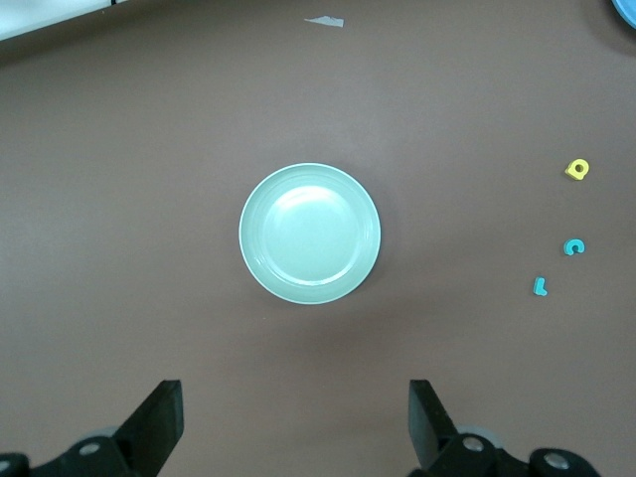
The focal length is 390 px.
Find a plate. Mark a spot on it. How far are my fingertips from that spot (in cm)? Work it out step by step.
Where the fingertips would meet: at (296, 388), depth ≈ 16.4 cm
Plate: at (310, 221), depth ≈ 55.3 cm
Ahead = object depth − fingertip depth = 55.3 − 16.4 = 38.9 cm
Right of the fingertips ≈ -0.5 cm
Down from the fingertips ≈ -9.3 cm
Total distance = √(ahead² + right² + down²) = √(38.9² + (-0.5)² + (-9.3)²) = 40.0 cm
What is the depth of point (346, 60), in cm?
53.1
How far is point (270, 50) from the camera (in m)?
0.536
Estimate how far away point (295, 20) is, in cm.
52.9
